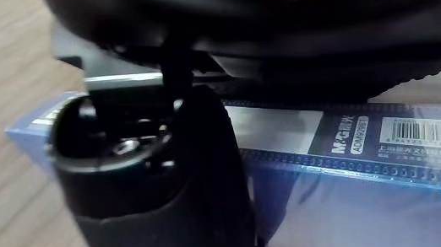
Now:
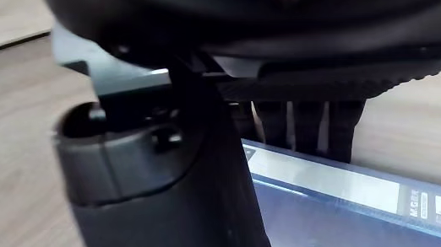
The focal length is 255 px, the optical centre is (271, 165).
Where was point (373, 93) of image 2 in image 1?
on the gripper
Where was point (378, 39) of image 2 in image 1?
on the gripper
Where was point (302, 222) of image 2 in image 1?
hidden
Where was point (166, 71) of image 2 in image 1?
moved
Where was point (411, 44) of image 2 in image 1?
on the gripper
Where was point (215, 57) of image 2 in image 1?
on the gripper
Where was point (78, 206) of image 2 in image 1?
on the gripper
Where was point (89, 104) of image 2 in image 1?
on the gripper
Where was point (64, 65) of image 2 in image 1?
on the gripper
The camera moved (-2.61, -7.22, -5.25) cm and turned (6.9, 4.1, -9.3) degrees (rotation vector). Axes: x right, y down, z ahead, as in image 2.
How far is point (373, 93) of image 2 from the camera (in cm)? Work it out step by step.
Same point in image 1: it moves with the camera, so can't triangulate
Depth by eye ≈ 7.8 cm
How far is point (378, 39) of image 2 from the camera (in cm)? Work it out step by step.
Same point in image 1: it moves with the camera, so can't triangulate
Depth by eye ≈ 5.2 cm
